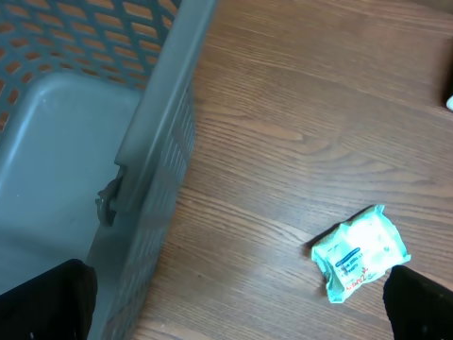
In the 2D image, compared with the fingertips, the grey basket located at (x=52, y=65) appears higher.
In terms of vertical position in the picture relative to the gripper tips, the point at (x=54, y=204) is further up.
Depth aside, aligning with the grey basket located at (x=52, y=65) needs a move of 234 millimetres to the left and 23 millimetres up.
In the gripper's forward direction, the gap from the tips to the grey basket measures 334 millimetres.
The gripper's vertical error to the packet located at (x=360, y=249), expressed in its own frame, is 174 millimetres down.
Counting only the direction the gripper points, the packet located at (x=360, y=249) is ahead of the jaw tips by 218 millimetres.
